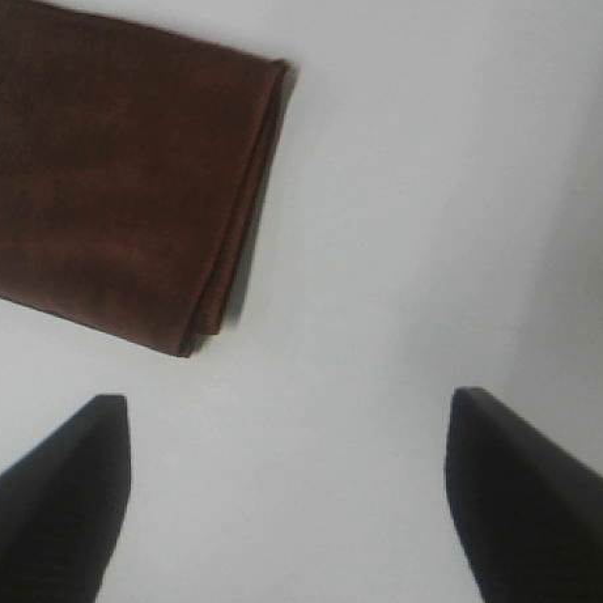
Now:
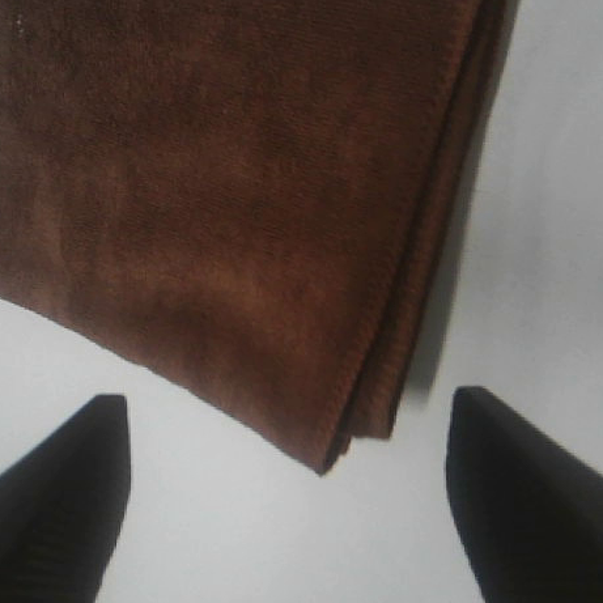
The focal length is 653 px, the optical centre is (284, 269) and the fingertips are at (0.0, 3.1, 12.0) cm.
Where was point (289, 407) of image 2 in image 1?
[158, 319]
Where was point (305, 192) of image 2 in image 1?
[174, 194]
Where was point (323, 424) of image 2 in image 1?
[179, 322]
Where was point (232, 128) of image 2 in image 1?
[130, 159]
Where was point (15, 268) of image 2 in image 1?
out of view
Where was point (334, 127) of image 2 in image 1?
[192, 159]
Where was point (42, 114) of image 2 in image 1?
out of view
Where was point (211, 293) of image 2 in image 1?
[107, 256]
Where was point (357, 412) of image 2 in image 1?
[200, 317]
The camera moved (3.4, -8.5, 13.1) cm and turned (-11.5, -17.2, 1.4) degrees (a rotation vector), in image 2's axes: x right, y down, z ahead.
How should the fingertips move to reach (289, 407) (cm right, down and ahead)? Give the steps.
Same point in image 1: (158, 319)
Lens distortion: small
Corrected for the turn = (158, 319) rotated by (11.5, 17.2, -1.4) degrees = (356, 187)
Parallax in y = 187 - 407 = -220 px
Pixels from centre = 187 - 269 = -82 px
Depth = (focal length · move down - pixels from centre · move ahead) / parallax = (653 · (-8.5) - (-82) · 13.1) / (-220) = (-5550.5 - (-1074.2)) / (-220) = -4476.3 / (-220) = 20.3 cm
Right of the camera = (x - centre x) · depth / focal length = (289 - 284) · 20.3 / 653 = 0.2 cm
Down from the camera = (y - centre y) · depth / focal length = (407 - 269) · 20.3 / 653 = 4.3 cm
Offset = (right, down, depth) - fingertips = (0.2, 4.3, 20.3) - (0.0, 3.1, 12.0) = (0.2, 1.2, 8.3) cm
Between the fingers? no
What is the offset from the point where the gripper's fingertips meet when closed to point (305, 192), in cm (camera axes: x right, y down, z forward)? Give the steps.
Same point in image 1: (174, 194)
Lens distortion: small
Corrected for the turn = (174, 194) rotated by (11.5, 17.2, -1.4) degrees = (368, 56)
Parallax in y = 56 - 192 = -136 px
Pixels from centre = 56 - 269 = -213 px
Depth = (focal length · move down - pixels from centre · move ahead) / parallax = (653 · (-8.5) - (-213) · 13.1) / (-136) = (-5550.5 - (-2790.3)) / (-136) = -2760.2 / (-136) = 20.3 cm
Right of the camera = (x - centre x) · depth / focal length = (305 - 284) · 20.3 / 653 = 0.7 cm
Down from the camera = (y - centre y) · depth / focal length = (192 - 269) · 20.3 / 653 = -2.4 cm
Offset = (right, down, depth) - fingertips = (0.7, -2.4, 20.3) - (0.0, 3.1, 12.0) = (0.7, -5.5, 8.3) cm
Between the fingers? no
